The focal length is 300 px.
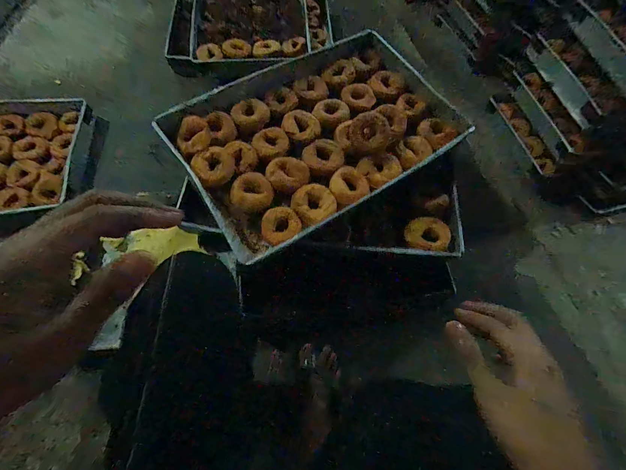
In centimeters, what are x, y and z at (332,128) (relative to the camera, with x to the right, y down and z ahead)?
(4.6, -25.1, 71.4)

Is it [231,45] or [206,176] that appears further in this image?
[231,45]

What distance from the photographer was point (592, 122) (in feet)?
2.80

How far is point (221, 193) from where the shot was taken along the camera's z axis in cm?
63.1

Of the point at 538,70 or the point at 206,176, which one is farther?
the point at 538,70

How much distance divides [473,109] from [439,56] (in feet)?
0.80

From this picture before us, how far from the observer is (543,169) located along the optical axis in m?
1.00

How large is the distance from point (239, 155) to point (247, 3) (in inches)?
32.14

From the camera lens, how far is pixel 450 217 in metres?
0.66

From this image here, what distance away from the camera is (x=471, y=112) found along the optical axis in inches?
45.74

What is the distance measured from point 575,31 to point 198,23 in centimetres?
118.2

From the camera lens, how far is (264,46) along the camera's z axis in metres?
1.03

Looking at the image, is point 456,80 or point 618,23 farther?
point 456,80

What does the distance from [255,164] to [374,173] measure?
0.26 meters

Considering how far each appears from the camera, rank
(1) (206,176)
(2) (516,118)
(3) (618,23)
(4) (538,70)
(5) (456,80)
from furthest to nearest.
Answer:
1. (5) (456,80)
2. (2) (516,118)
3. (4) (538,70)
4. (3) (618,23)
5. (1) (206,176)

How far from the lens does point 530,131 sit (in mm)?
1015

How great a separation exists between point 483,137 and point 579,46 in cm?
35.7

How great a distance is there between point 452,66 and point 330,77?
67.8 centimetres

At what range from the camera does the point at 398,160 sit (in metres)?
0.68

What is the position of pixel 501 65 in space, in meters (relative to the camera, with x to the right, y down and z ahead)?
(0.652, -0.583, 1.043)

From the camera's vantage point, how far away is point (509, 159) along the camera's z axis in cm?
108.6

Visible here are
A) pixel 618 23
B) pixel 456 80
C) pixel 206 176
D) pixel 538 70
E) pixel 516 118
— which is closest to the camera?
pixel 206 176

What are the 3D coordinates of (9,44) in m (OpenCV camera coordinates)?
(-0.838, -0.525, 0.834)
